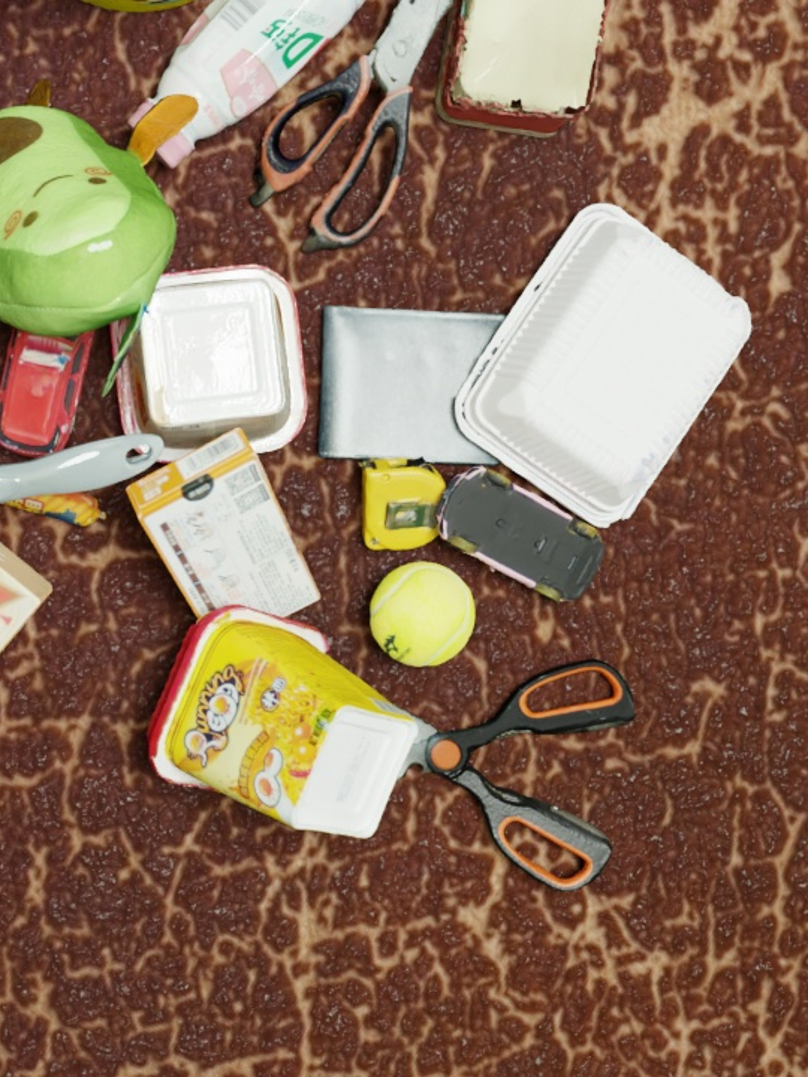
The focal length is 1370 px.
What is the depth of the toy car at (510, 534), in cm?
86.1
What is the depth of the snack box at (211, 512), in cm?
81.8
